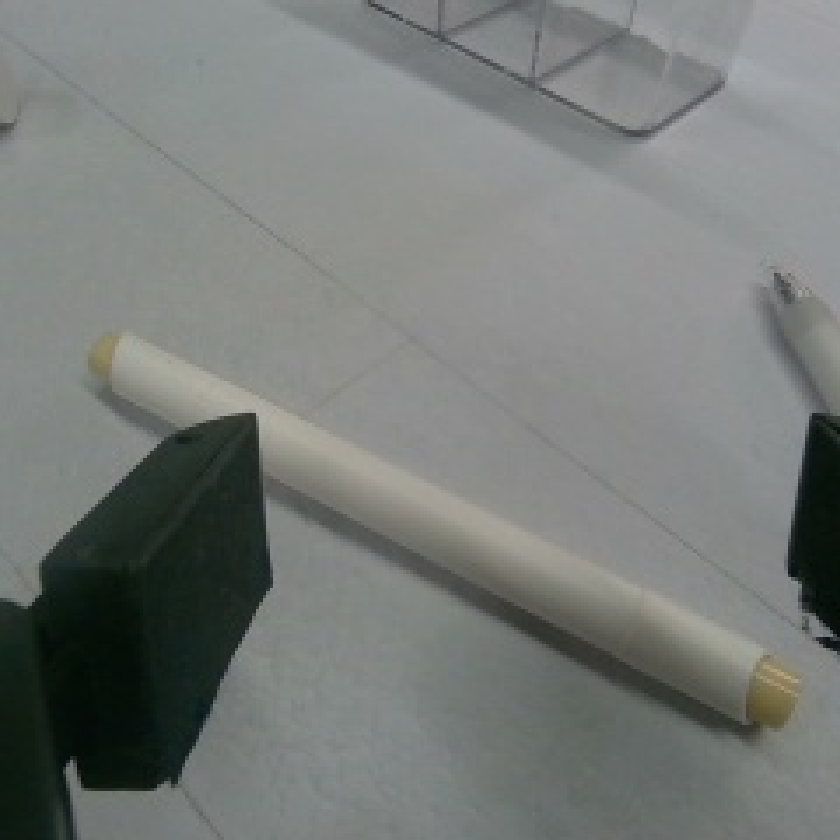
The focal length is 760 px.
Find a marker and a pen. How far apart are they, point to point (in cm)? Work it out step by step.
Marker: pixel (446, 526), depth ≈ 14.0 cm
Pen: pixel (827, 351), depth ≈ 17.3 cm
Gap across the image ≈ 9.3 cm
Depth gap = 17.3 - 14.0 = 3.3 cm
Straight-line distance = √(gap across the image² + depth gap²) = √(9.3² + 3.3²) = 9.9 cm
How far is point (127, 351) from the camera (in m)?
0.16
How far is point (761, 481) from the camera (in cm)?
16.1
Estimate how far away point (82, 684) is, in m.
0.07
